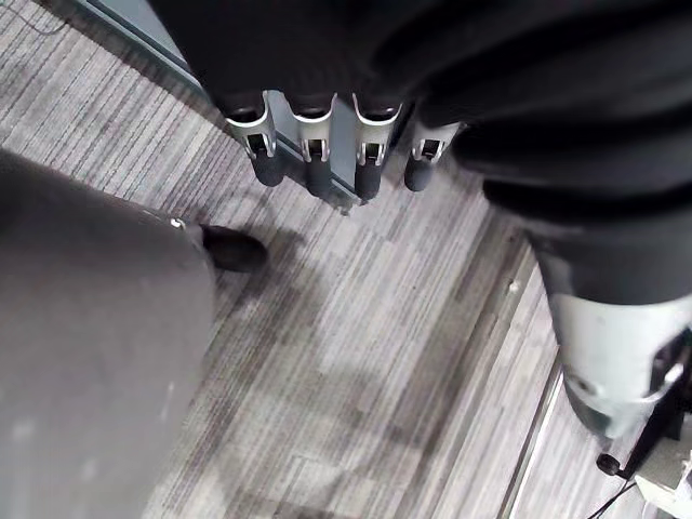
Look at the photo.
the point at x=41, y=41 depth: 44.6 cm
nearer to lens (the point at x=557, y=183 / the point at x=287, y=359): the point at x=557, y=183
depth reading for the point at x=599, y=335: 8.9 cm
